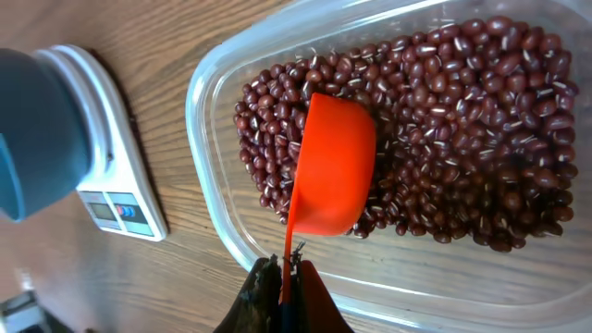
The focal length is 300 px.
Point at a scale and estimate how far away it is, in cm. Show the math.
Position in the image: (116, 193)
Edges: (66, 45), (131, 236)
Apparent size = √((131 − 66)² + (236 − 45)²) = 202 px
Physical size ≈ 21.4 cm
Depth = focal length × physical size ÷ apparent size = 300 × 21.4 ÷ 202 = 31.8 cm
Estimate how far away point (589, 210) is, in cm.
12.8
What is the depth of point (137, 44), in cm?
26.5
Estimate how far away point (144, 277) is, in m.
0.411
